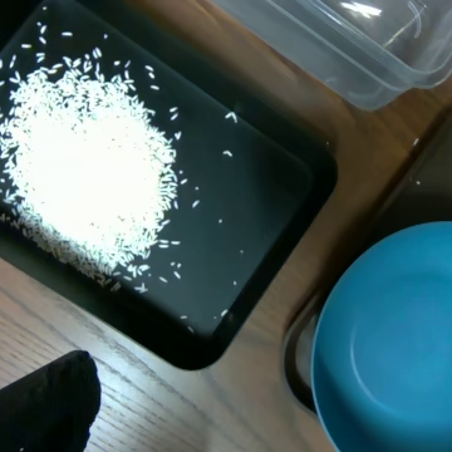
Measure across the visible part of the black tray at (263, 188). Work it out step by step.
Real size ~ 20.6 cm
Opposite edges: (27, 273), (173, 37)
Apparent size = sqrt((173 - 27)**2 + (273 - 37)**2) = 278 px
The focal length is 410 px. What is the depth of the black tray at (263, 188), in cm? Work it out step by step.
Distance = focal length * real size / apparent size = 410 * 20.6 / 278 = 30.4 cm
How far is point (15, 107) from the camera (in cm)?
30.1
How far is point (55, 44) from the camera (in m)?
0.306
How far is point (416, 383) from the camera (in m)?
0.335
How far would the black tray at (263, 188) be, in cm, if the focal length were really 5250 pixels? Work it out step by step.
Distance = focal length * real size / apparent size = 5250 * 20.6 / 278 = 389.0 cm
